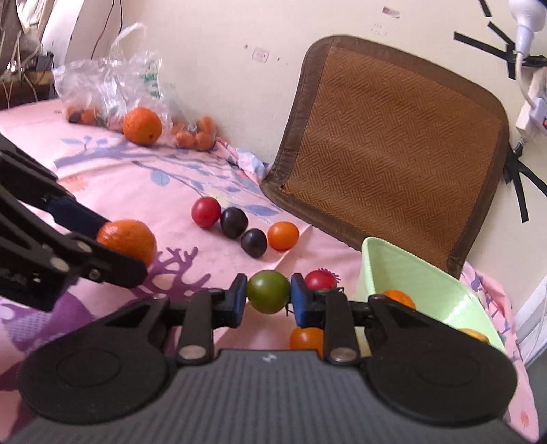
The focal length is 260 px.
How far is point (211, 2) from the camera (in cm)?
40.7
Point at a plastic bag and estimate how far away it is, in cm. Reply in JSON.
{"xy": [99, 91], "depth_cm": 37.7}
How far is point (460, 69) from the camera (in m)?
0.277
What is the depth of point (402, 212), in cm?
37.9
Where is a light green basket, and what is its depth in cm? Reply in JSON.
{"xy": [388, 267], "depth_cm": 24.3}
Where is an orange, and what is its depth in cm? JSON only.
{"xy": [130, 238], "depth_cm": 13.0}
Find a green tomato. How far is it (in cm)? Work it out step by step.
Position in the image: (268, 289)
Opposite edges: (268, 270), (268, 314)
Size in pixels = 314 - 270 = 44 px
Physical size ~ 2.4 cm
Distance = focal length * physical size / size in pixels = 260 * 2.4 / 44 = 14.2 cm
